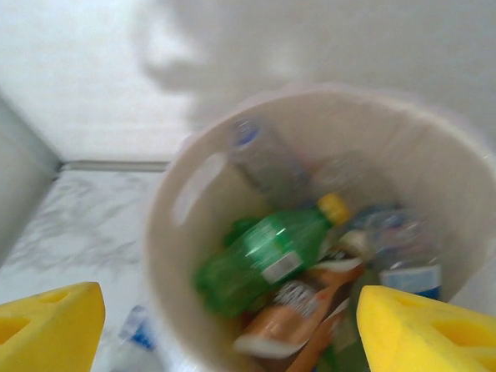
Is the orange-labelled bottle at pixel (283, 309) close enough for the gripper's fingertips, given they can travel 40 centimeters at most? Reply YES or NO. YES
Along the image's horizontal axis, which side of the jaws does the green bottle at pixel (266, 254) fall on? right
